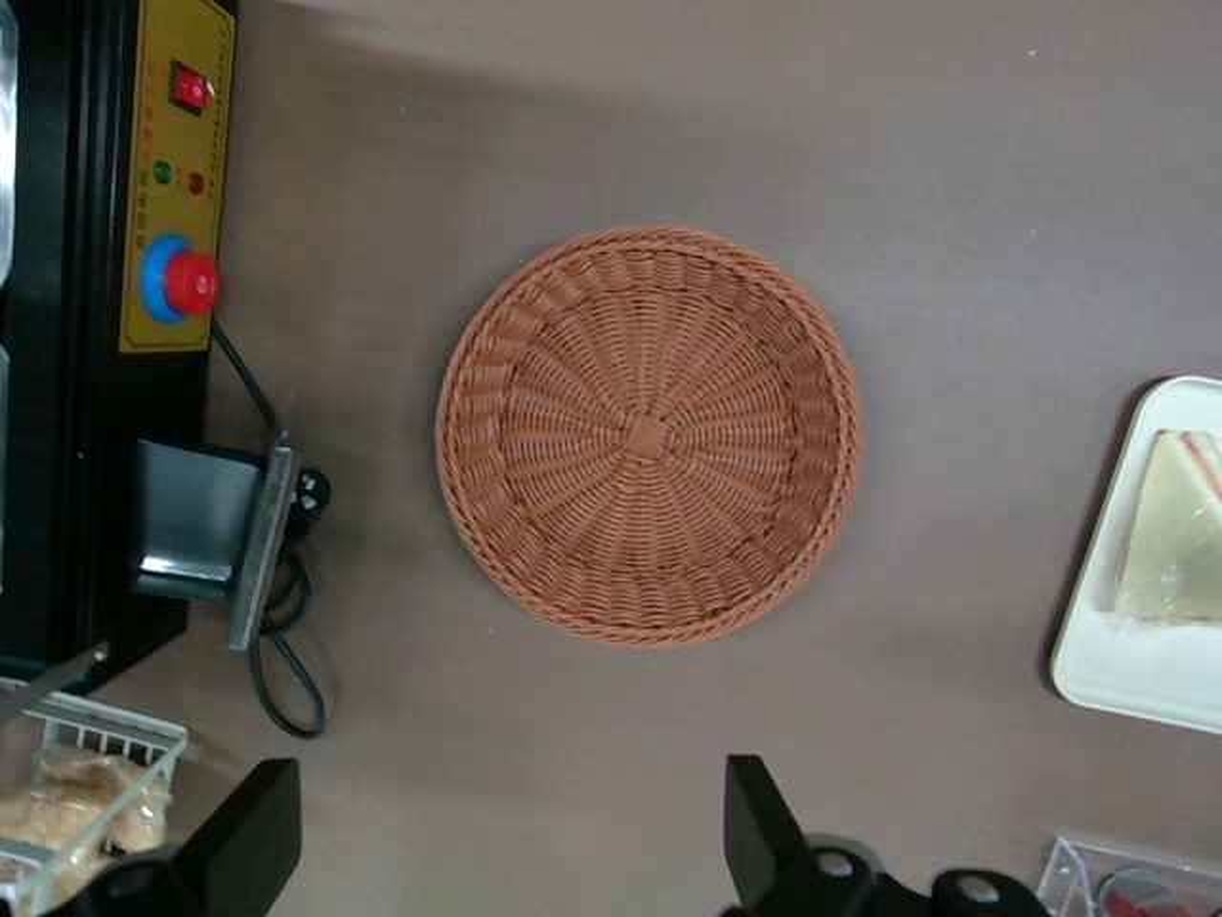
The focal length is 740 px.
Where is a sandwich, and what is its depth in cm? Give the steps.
Pixel: (1169, 554)
Opposite edges: (1167, 430), (1167, 623)
Size in pixels = 623 - 430 = 193 px
Real size ~ 14.8 cm
Depth = focal length * real size / size in pixels = 740 * 14.8 / 193 = 56.7 cm
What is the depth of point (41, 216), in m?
0.408
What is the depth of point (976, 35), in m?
0.508
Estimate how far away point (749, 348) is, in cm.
53.5
